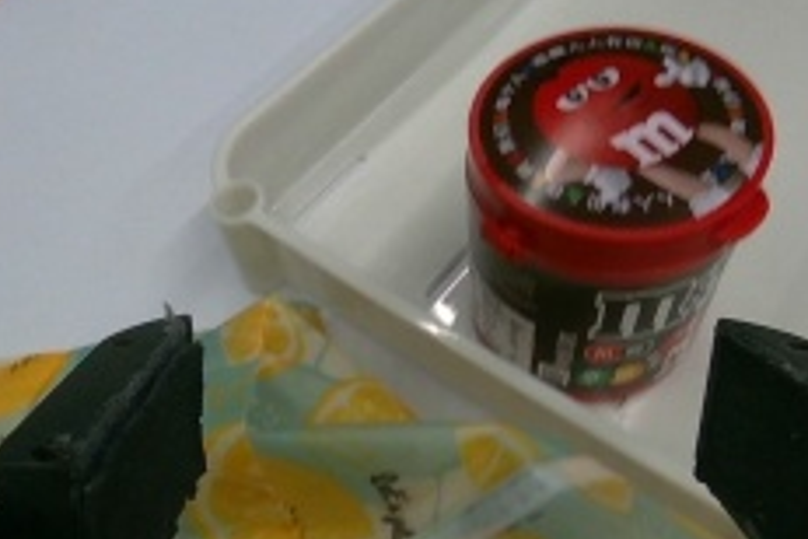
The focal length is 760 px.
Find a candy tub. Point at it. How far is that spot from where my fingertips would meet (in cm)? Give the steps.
Where the fingertips would meet: pixel (449, 369), depth ~ 11.4 cm
Candy tub: pixel (613, 215), depth ~ 15.0 cm
Ahead = object depth - fingertip depth = 15.0 - 11.4 = 3.6 cm
Right of the fingertips ~ 3.6 cm
Down from the fingertips ~ -2.8 cm
Total distance = sqrt(ahead**2 + right**2 + down**2) = sqrt(3.6**2 + 3.6**2 + (-2.8)**2) = 5.8 cm
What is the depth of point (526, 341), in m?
0.192
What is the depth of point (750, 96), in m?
0.162
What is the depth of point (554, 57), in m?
0.175
